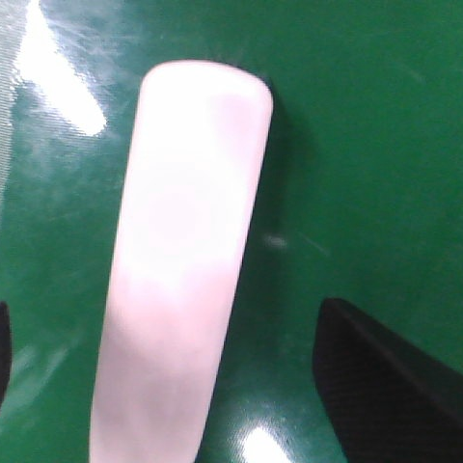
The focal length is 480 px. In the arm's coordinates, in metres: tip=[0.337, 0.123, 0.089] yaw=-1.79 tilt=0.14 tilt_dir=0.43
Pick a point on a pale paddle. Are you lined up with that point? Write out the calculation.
Pale paddle: pixel (183, 242)
Going straight down, the gripper lands at: (169, 295)
Gap right in the image ≈ 0.004 m
Gap up in the image ≈ 0.016 m
Image right, in the arm's axes = (cos(yaw), sin(yaw)) = (cos(-1.79), sin(-1.79)) = (-0.217, -0.976)
Image up, in the arm's axes = (-sin(yaw), cos(yaw)) = (0.976, -0.217)
Move = gap right * image right + gap up * image up = 0.004 * (-0.217, -0.976) + 0.016 * (0.976, -0.217) = (0.015, -0.007) m
New position = tip + move = (0.337, 0.123) + (0.015, -0.007) = (0.352, 0.116) m
Distance to move = sqrt(0.015^2 + (-0.007)^2) = 0.017 m
Lined up (within 0.02 m)? 0.017 < 0.02, so yes
